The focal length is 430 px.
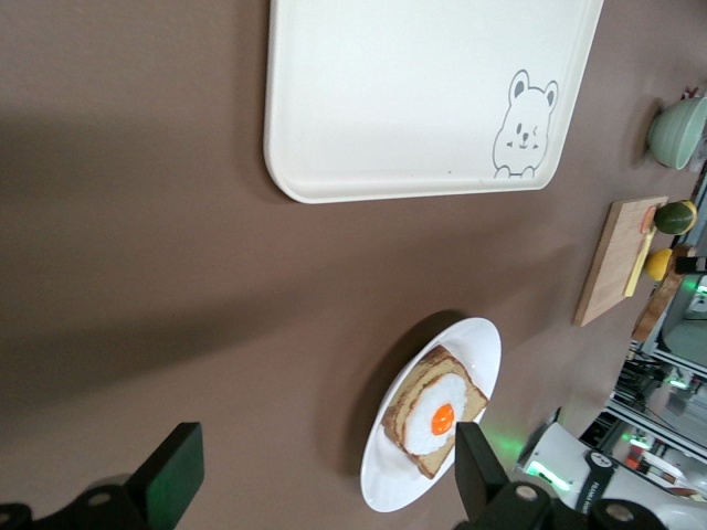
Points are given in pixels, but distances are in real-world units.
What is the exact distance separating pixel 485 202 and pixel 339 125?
213 millimetres

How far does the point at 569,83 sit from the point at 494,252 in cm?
19.7

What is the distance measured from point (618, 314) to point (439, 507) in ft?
2.421

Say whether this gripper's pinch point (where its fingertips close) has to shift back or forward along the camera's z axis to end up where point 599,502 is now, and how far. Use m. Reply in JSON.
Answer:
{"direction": "back", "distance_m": 0.064}

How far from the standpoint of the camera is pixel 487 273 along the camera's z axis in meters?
0.481

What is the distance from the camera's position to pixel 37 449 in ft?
0.675

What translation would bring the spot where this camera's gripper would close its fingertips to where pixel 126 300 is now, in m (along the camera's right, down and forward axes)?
(-0.104, -0.047, 0.047)

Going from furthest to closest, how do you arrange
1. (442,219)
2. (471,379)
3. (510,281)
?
(510,281), (471,379), (442,219)

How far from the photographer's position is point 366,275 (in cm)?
33.5

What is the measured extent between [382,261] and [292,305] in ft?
0.292

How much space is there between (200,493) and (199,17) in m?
0.286

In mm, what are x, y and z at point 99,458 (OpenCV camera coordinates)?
(-139, 103, 230)

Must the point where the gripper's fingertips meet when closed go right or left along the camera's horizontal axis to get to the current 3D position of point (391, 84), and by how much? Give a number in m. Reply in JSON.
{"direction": "right", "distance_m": 0.033}

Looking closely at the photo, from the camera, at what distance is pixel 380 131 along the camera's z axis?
29.1 cm

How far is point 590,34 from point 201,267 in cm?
46.6

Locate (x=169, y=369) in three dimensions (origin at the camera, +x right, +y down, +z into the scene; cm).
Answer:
(-10.6, 5.7, 24.2)

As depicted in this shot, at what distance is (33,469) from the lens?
0.208 metres

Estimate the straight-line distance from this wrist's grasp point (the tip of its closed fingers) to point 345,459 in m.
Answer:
0.269

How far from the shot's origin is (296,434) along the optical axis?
1.118 ft

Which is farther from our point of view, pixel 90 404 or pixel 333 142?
pixel 333 142

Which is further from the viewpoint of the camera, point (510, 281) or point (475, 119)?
point (510, 281)

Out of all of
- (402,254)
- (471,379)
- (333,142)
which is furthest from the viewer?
(471,379)

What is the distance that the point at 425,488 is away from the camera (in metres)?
0.494

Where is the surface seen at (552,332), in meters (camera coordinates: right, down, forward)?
(0.340, 0.110, 0.739)

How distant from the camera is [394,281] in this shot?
1.192 ft

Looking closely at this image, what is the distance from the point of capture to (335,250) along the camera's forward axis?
301 millimetres

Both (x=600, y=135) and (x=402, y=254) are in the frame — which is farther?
(x=600, y=135)
